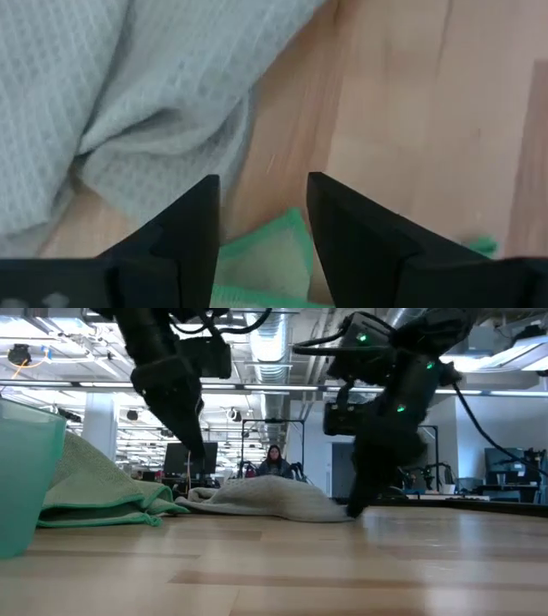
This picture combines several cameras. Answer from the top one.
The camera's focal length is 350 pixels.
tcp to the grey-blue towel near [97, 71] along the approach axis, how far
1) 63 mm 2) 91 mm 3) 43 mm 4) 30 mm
2
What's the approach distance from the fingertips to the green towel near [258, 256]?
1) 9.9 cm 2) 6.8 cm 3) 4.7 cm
3
